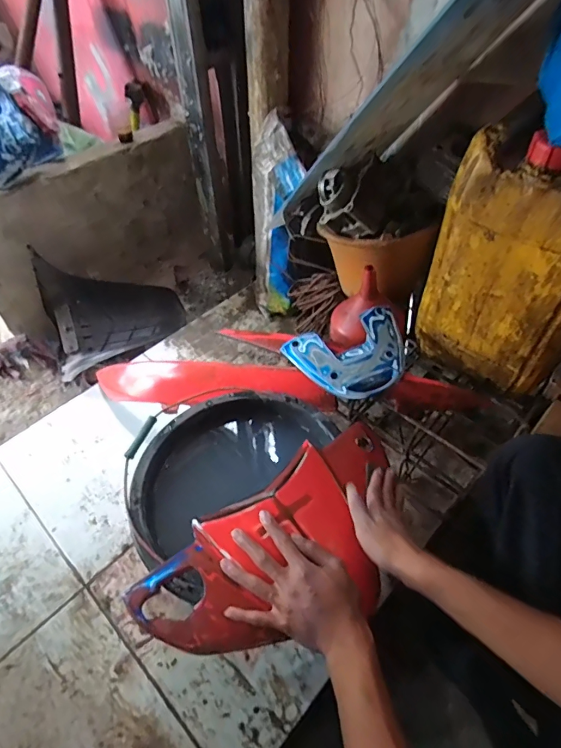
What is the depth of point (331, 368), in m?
0.715
